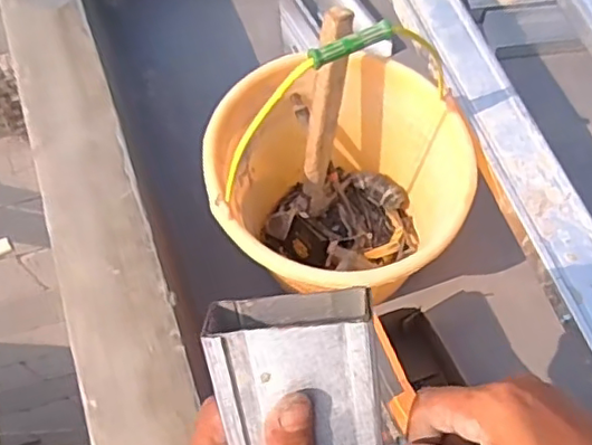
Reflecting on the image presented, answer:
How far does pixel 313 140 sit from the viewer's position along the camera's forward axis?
0.812 metres

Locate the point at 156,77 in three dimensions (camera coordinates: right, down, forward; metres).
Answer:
(-0.211, -0.222, 1.082)

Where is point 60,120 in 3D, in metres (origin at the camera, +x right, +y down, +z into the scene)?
(-0.257, -0.111, 0.780)

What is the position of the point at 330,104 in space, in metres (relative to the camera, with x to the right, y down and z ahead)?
(0.043, -0.137, 0.790)

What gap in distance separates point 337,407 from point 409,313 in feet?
1.675

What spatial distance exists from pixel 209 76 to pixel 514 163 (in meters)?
0.542

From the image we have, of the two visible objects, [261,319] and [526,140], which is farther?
[526,140]

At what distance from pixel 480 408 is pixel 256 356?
109 millimetres

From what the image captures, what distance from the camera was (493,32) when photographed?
1.120m

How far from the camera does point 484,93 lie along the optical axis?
80.6 centimetres

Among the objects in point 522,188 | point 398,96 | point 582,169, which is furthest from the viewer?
point 582,169

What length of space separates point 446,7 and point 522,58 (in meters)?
0.243

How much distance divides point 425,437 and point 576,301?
1.257 ft

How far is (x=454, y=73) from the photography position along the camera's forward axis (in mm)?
823

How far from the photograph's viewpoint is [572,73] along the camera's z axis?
1013 mm

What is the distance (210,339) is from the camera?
0.298m

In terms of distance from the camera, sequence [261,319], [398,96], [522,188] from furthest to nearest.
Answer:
[398,96] → [522,188] → [261,319]

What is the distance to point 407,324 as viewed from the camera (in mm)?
803

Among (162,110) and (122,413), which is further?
(162,110)

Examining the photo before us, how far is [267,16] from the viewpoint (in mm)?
1149

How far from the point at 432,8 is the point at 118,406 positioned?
2.054ft

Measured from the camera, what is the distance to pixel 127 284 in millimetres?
670
